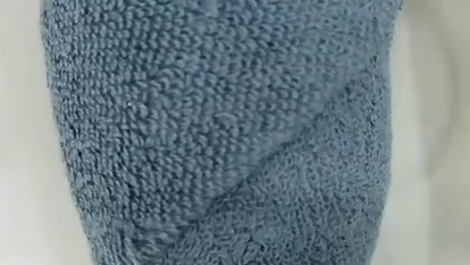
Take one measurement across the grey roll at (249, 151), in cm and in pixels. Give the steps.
Actual size: about 7.0 cm
Edge pixels: (66, 167), (391, 140)
Size in the image = sqrt((391 - 66)^2 + (167 - 140)^2) = 326 px
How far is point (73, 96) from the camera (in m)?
0.074
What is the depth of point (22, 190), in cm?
14.4
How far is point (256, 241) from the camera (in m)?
0.081
